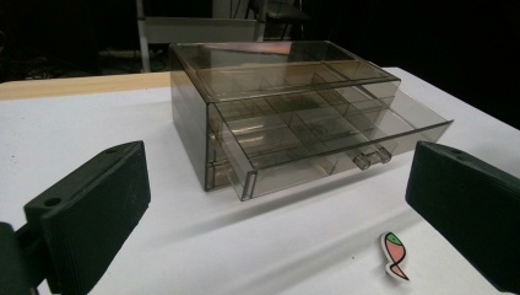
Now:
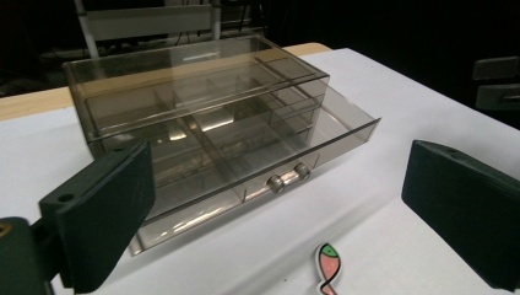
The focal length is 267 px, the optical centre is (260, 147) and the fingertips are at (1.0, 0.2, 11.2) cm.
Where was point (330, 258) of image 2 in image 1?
[395, 245]
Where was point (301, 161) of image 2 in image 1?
[382, 146]
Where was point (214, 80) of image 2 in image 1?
[290, 73]
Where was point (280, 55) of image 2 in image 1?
[348, 59]
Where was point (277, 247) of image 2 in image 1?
[344, 229]
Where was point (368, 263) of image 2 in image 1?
[431, 256]
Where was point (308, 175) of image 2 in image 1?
[388, 159]
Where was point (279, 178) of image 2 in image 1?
[363, 157]
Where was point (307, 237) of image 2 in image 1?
[371, 225]
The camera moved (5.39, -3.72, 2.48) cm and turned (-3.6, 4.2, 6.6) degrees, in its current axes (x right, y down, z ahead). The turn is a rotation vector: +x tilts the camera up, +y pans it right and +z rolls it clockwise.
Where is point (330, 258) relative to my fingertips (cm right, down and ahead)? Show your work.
Match in image 1: (395, 245)
Lens distortion: small
Without the rotation = (395, 245) rotated by (3.6, -4.2, -6.6) degrees = (378, 209)
Disparity in y = 209 - 258 = -49 px
Pixels from centre = 209 - 147 = 62 px
Depth = (focal length * move down - pixels from centre * move ahead) / disparity = (267 * (-3.72) - 62 * 2.48) / (-49) = (-993.24 - 153.76) / (-49) = -1147 / (-49) = 23.4 cm
Right of the camera = (x - centre x) * depth / focal length = (330 - 260) * 23.4 / 267 = 6.1 cm
Down from the camera = (y - centre y) * depth / focal length = (258 - 147) * 23.4 / 267 = 9.7 cm
Offset = (right, down, depth) - fingertips = (6.1, 9.7, 23.4) - (1.0, 0.2, 11.2) = (5.1, 9.5, 12.2) cm
Is that point where the fingertips would close? no
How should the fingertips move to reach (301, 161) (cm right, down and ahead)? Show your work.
Match in image 1: (382, 146)
Lens distortion: small
Without the rotation = (382, 146) rotated by (3.6, -4.2, -6.6) degrees = (358, 117)
Disparity in x = 358 - 301 = 57 px
Pixels from centre = 358 - 260 = 98 px
Depth = (focal length * move right - pixels from centre * move ahead) / disparity = (267 * 5.39 - 98 * 2.48) / 57 = (1439.13 - 243.04) / 57 = 1196.09 / 57 = 21.0 cm
Right of the camera = (x - centre x) * depth / focal length = (301 - 260) * 21.0 / 267 = 3.2 cm
Down from the camera = (y - centre y) * depth / focal length = (161 - 147) * 21.0 / 267 = 1.1 cm
Offset = (right, down, depth) - fingertips = (3.2, 1.1, 21.0) - (1.0, 0.2, 11.2) = (2.2, 0.9, 9.8) cm
Is that point where the fingertips would close? no
